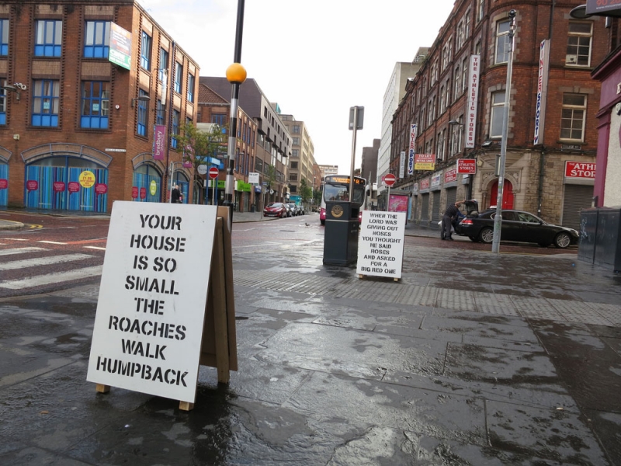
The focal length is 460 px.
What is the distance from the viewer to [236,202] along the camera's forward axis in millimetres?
55469

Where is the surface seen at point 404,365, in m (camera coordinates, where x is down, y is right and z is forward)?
(1.06, 0.75, 3.70)

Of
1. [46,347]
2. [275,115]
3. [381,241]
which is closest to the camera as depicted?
[46,347]

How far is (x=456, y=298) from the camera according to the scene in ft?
21.8

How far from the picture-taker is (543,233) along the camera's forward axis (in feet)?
62.0

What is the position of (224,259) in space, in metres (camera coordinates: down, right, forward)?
(0.17, -0.56, 3.01)

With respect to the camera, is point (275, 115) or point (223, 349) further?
point (275, 115)

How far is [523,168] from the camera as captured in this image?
2434cm

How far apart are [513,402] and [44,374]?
319 centimetres

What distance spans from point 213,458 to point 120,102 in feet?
95.8

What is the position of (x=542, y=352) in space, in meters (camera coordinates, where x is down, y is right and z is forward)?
(1.07, 2.08, 4.16)

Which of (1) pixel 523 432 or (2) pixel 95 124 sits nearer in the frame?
(1) pixel 523 432

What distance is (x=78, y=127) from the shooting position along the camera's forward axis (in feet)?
92.8

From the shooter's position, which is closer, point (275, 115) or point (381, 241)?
point (381, 241)

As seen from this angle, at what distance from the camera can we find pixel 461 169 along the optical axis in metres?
24.4

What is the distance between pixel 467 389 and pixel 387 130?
7798 cm

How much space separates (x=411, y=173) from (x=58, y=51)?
32.1 m

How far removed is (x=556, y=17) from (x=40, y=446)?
2860 centimetres

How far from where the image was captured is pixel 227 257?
303 cm

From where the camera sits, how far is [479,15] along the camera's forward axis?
2800cm

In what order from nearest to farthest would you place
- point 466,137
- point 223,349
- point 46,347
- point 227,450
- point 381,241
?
point 227,450 → point 223,349 → point 46,347 → point 381,241 → point 466,137

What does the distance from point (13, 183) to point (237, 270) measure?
27286 mm

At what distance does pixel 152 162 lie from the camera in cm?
3189
